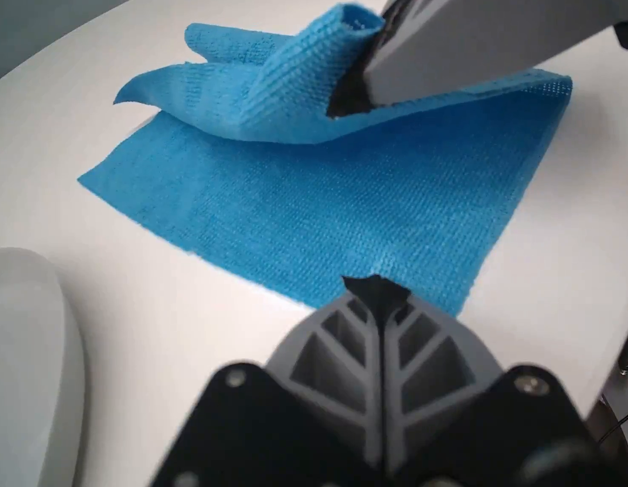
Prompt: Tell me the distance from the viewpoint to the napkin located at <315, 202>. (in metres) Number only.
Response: 0.161

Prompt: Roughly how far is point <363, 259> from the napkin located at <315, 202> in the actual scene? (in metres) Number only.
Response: 0.036

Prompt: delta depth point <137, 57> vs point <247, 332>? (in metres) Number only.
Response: 0.267

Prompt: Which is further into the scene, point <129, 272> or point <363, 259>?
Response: point <129, 272>

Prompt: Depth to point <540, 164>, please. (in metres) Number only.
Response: 0.133

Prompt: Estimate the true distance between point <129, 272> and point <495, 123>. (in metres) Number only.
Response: 0.161

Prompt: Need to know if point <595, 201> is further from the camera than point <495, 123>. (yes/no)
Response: No.

